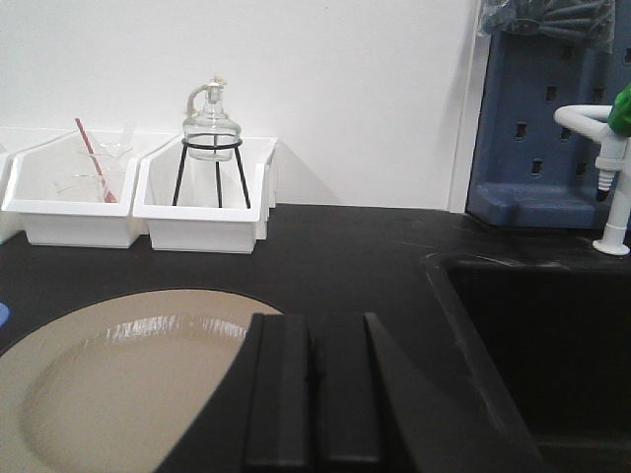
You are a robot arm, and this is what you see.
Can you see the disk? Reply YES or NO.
YES
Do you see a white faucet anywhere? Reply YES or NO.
YES
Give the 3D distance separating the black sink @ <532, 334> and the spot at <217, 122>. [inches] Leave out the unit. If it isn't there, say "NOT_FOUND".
19.6
